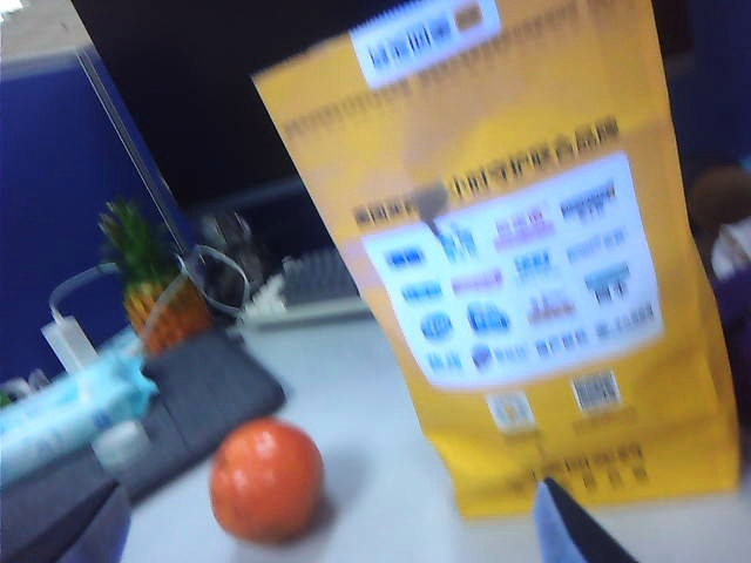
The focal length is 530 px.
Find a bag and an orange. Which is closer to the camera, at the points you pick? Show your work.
Bag: at (481, 146), depth ≈ 21.0 cm
Orange: at (266, 474), depth ≈ 34.4 cm
Depths: 21.0 < 34.4
Answer: bag
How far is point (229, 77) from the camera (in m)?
0.607
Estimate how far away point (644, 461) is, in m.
0.283
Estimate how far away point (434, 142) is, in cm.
21.1
